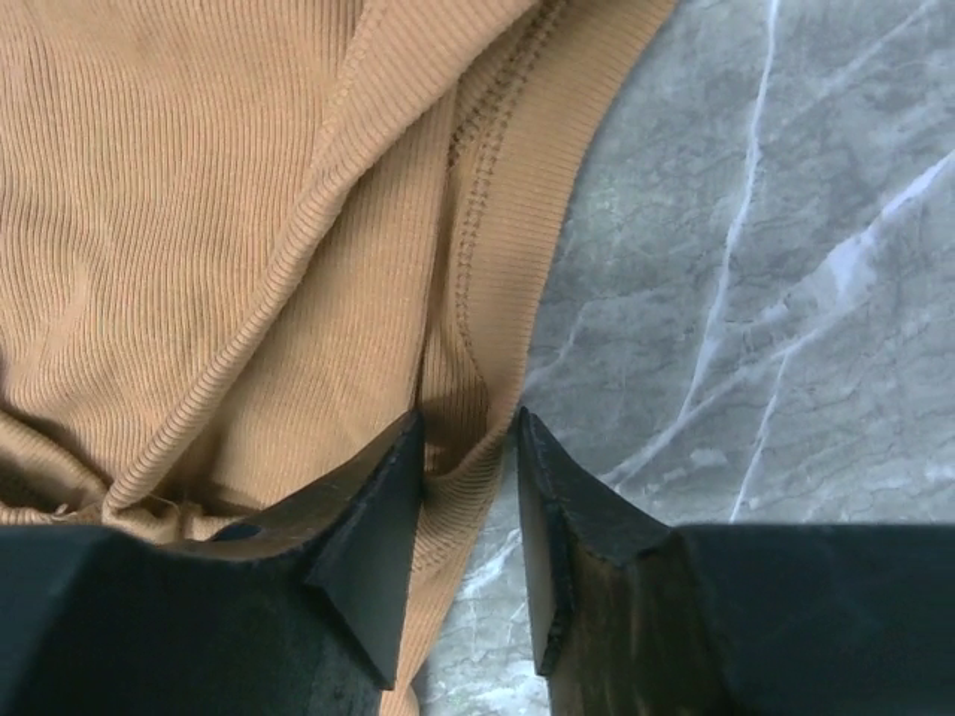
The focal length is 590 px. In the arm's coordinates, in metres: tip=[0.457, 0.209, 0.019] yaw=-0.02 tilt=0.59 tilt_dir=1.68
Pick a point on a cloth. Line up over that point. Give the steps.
Cloth: pixel (284, 209)
Where the gripper would land: (468, 427)
Offset right in the picture: about -0.041 m
Offset up in the picture: about 0.054 m
Picture right, in the arm's axes = (cos(yaw), sin(yaw)) = (cos(-0.02), sin(-0.02)) = (1.000, -0.020)
Picture up, in the arm's axes = (-sin(yaw), cos(yaw)) = (0.020, 1.000)
Move = offset right * picture right + offset up * picture up = -0.041 * (1.000, -0.020) + 0.054 * (0.020, 1.000) = (-0.040, 0.055) m
New position = tip + move = (0.457, 0.209) + (-0.040, 0.055) = (0.417, 0.264) m
Distance to move = sqrt((-0.040)^2 + 0.055^2) = 0.068 m
Lined up before the move (within 0.02 m)? 0.068 >= 0.02, so no
